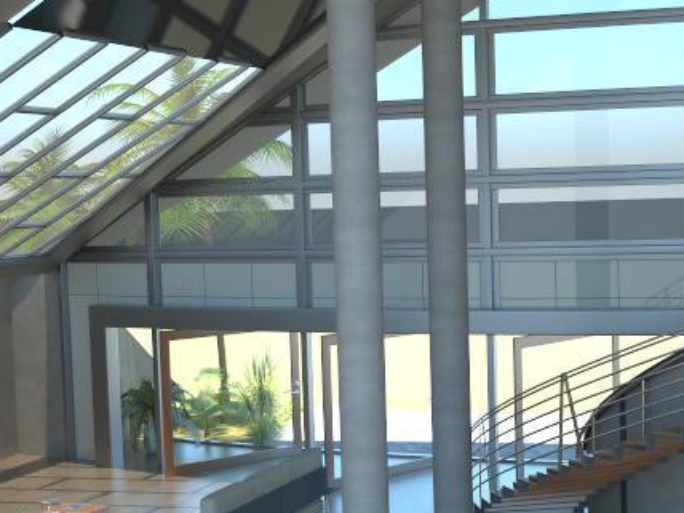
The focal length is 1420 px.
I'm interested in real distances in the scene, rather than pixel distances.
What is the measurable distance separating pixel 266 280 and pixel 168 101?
3335 mm

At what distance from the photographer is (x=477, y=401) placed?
24.9 metres

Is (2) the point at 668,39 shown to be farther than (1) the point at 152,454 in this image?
No

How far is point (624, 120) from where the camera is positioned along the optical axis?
16643 mm

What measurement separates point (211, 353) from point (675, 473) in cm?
839

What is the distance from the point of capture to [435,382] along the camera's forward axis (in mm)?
13440

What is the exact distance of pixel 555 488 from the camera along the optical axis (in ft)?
43.1

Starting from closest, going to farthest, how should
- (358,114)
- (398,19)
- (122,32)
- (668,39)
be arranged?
(358,114) < (122,32) < (668,39) < (398,19)

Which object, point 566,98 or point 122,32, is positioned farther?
point 566,98

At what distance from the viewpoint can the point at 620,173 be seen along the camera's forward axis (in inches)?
655

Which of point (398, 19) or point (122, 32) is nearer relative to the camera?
point (122, 32)

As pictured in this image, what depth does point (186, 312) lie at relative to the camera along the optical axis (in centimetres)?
1898

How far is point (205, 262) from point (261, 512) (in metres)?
5.73

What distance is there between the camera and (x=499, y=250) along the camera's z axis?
1719 centimetres

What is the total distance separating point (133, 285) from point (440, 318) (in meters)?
7.50

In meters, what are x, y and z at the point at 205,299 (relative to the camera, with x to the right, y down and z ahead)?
(-1.83, 0.59, 19.15)

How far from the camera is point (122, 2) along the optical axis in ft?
42.4

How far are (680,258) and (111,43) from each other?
7.06 metres

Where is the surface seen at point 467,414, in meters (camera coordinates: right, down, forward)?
(1.20, 1.51, 13.45)

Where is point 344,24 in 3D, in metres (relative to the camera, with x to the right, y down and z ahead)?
(0.02, -1.79, 11.08)

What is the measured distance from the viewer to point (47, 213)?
59.1 ft

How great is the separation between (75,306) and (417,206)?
18.6 ft

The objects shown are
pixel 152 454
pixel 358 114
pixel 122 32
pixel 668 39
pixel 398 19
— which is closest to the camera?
pixel 358 114
